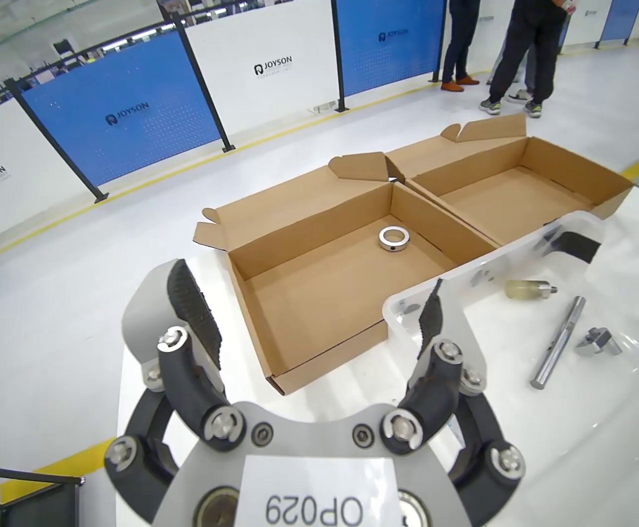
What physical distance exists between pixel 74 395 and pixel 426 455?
1.551m

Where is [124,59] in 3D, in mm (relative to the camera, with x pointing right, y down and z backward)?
(-1402, -1577, -1636)

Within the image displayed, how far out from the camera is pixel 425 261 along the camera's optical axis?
0.374 metres

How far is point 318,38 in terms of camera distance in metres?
2.084

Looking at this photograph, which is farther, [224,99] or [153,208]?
[224,99]

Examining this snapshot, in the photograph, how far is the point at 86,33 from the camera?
2378 mm

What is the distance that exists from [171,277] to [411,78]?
368.8 centimetres

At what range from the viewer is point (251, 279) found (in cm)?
39.7

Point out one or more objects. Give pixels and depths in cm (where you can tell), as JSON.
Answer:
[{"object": "pale short cylinder", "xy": [529, 289], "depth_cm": 29.8}, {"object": "clear tray", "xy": [399, 303]}, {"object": "steel rod", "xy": [558, 342], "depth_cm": 26.3}, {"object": "small metal bracket", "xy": [599, 344]}]

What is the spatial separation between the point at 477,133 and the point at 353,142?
1726 millimetres

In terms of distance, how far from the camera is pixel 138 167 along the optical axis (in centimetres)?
215.2

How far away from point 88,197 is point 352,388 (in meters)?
2.850

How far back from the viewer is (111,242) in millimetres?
1666

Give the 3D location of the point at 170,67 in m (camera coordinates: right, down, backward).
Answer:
(-1.129, -1.627, -1.811)

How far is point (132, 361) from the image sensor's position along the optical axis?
0.320m

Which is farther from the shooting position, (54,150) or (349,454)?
(54,150)

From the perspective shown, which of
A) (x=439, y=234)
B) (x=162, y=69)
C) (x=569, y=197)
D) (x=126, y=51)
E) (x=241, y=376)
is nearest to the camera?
(x=241, y=376)

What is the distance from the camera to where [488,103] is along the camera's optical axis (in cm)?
206.7
